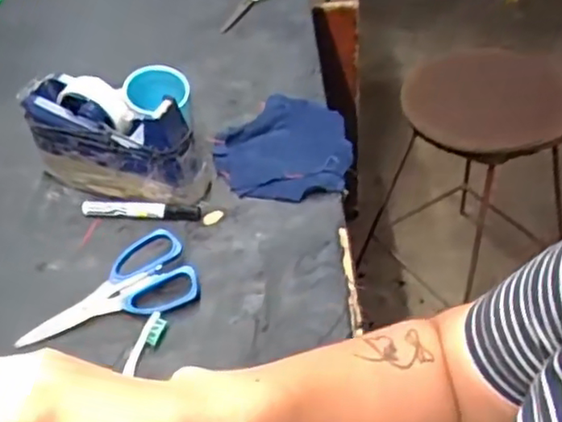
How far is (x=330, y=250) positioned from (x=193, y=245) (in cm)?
14.3

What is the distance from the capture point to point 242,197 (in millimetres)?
714

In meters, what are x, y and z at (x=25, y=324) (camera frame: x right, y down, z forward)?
(-0.251, 0.112, 0.623)

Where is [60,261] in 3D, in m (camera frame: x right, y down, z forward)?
(-0.235, 0.054, 0.675)

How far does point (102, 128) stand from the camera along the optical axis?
0.680 m

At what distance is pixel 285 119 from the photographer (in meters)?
0.787

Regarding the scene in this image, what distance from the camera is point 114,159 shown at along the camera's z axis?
68.6 cm

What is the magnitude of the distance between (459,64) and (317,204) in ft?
2.972

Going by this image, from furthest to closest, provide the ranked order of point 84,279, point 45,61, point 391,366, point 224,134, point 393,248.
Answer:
point 393,248
point 45,61
point 224,134
point 84,279
point 391,366

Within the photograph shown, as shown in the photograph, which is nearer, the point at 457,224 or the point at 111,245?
the point at 111,245

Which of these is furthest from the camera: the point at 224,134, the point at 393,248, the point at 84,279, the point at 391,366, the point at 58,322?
the point at 393,248

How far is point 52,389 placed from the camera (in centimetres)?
23.9

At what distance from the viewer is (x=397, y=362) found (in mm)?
368

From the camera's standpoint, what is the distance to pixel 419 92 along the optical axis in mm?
1323

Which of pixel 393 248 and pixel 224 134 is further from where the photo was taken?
pixel 393 248

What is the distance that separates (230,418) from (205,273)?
14.39 inches

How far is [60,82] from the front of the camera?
0.712 meters

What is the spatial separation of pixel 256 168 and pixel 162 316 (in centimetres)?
21.6

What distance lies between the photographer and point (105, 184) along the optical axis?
0.718 meters

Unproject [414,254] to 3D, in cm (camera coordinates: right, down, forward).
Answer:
(34.6, 11.2, 167.2)

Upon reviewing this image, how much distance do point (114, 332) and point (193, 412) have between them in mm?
355

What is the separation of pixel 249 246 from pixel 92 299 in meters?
0.165

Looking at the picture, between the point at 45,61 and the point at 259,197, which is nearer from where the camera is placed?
the point at 259,197
